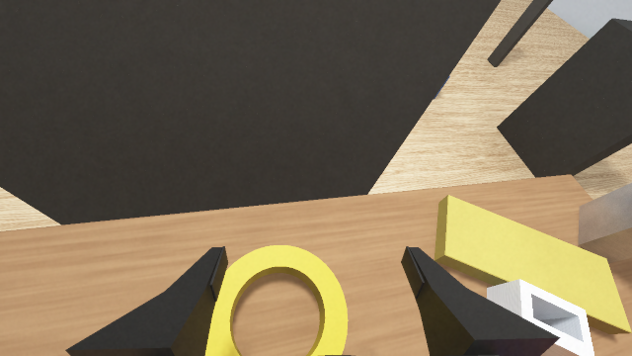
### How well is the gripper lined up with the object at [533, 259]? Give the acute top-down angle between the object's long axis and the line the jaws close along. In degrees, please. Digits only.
22

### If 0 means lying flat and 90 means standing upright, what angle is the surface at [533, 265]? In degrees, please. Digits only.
0

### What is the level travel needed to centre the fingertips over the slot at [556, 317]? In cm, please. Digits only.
23.1

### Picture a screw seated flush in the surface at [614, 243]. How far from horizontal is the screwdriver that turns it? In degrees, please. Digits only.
0

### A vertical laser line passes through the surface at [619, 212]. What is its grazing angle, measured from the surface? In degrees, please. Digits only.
0

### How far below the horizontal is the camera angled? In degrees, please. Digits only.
55

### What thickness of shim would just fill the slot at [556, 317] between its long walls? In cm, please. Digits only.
2.2

